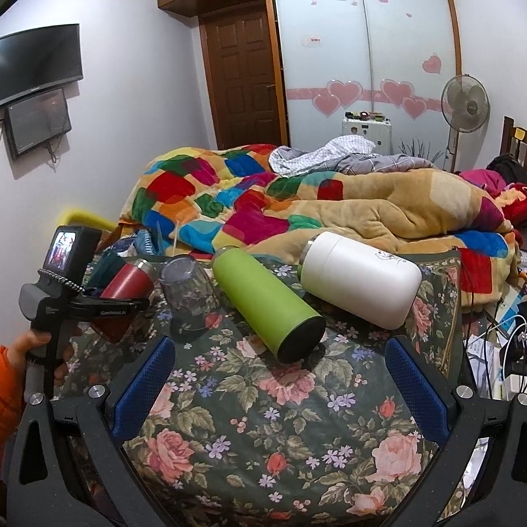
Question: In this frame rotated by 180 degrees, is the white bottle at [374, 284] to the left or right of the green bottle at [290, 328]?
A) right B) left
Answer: B

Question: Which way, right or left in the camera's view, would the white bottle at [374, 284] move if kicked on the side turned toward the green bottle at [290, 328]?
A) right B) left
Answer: A

